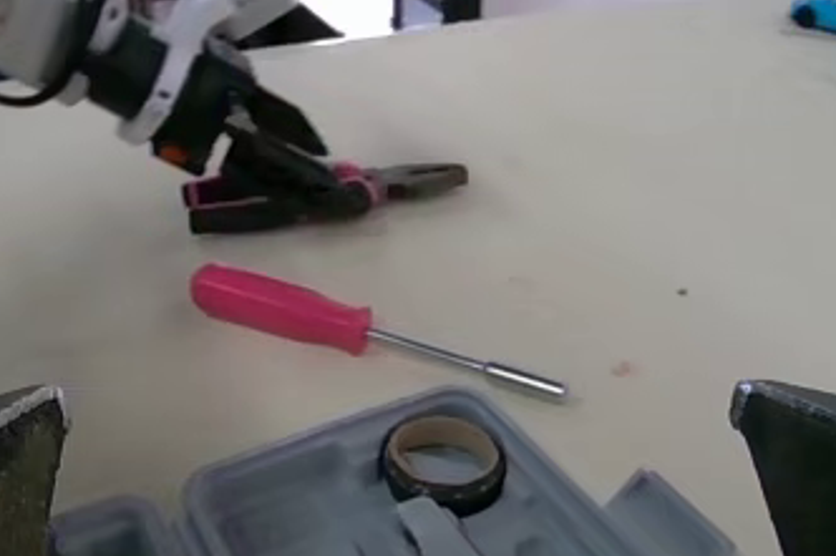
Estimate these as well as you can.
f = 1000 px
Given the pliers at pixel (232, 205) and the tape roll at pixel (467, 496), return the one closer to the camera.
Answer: the tape roll
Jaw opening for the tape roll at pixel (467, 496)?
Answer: Roughly 0.044 metres.
